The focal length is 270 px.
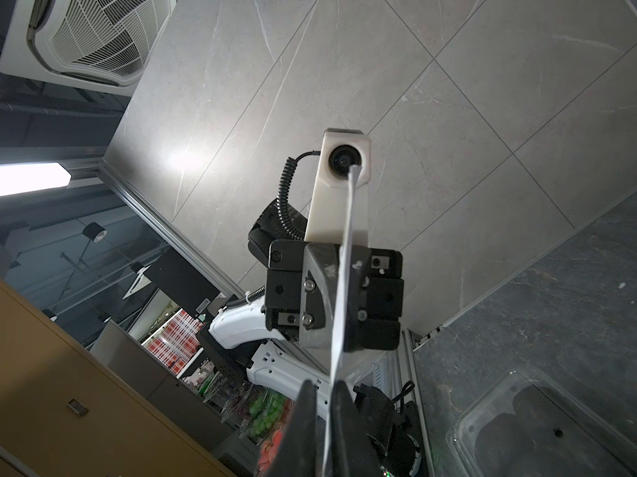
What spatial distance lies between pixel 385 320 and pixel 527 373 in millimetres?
284

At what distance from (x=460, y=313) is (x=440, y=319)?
0.059 meters

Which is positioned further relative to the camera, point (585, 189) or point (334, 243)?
point (585, 189)

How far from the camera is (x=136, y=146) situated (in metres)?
0.705

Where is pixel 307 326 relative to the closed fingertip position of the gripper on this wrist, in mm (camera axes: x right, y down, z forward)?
(-10, 1, 76)

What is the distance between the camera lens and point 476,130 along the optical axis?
0.557m

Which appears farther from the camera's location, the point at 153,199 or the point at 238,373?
the point at 153,199

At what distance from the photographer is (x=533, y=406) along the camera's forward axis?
11.81 inches

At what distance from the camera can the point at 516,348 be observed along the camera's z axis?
44.8 cm

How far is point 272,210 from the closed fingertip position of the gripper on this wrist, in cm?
19.2

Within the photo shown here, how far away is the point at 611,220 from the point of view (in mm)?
468

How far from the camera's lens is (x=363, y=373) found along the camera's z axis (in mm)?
751

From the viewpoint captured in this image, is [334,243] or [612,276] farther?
[612,276]

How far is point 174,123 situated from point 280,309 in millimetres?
650

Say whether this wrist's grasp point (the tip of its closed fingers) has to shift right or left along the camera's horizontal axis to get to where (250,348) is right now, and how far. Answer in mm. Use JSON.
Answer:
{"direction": "left", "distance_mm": 125}

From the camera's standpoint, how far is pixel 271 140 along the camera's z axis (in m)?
0.641

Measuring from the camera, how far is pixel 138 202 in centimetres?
73.5

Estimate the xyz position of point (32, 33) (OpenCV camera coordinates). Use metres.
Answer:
(-1.378, -0.927, 1.332)

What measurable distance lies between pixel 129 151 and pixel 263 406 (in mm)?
741

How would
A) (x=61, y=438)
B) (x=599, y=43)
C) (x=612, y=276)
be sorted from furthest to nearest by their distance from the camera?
(x=61, y=438) > (x=599, y=43) > (x=612, y=276)

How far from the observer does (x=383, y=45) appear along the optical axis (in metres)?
0.543

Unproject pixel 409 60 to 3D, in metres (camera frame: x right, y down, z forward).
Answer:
(0.187, -0.341, 0.542)

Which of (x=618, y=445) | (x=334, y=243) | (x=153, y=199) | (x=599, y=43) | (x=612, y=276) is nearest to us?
(x=334, y=243)

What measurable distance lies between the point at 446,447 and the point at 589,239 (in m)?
0.432

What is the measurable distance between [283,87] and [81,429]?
7.187 ft

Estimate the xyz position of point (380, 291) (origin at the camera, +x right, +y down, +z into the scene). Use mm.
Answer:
(46, 37, 197)

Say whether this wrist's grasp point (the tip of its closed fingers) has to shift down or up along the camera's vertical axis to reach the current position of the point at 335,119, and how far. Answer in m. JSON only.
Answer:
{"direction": "up", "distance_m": 0.302}
